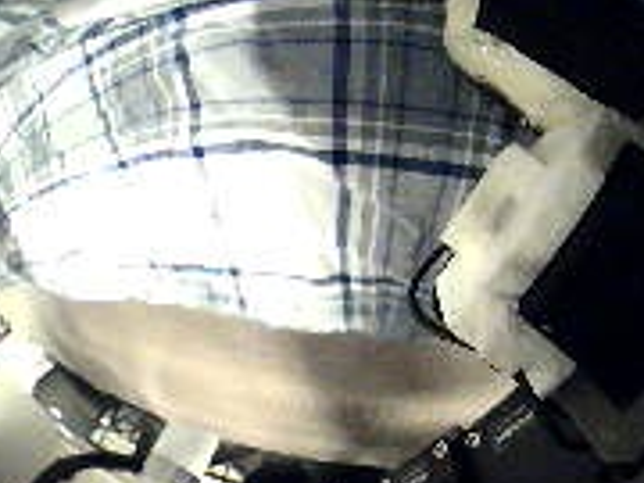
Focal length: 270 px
Operator: Please verify whether the lens is less than 12 inches from pixel column 259, row 266.
[A] No [B] Yes
Robot: B
Operator: Estimate how far from the lens pixel column 205, row 381 is.
[A] 2.1 inches [B] 8.2 inches [C] 3.3 inches [D] 5.2 inches
Robot: B
Operator: How do pixel column 355, row 398 and pixel column 323, row 169 compare, which is closer to the camera?
[A] pixel column 323, row 169 [B] pixel column 355, row 398
Robot: A
Operator: From pixel column 273, row 266, how far is pixel column 323, row 169?
[A] 2.1 inches [B] 6.2 inches [C] 3.0 inches [D] 4.3 inches
Robot: A
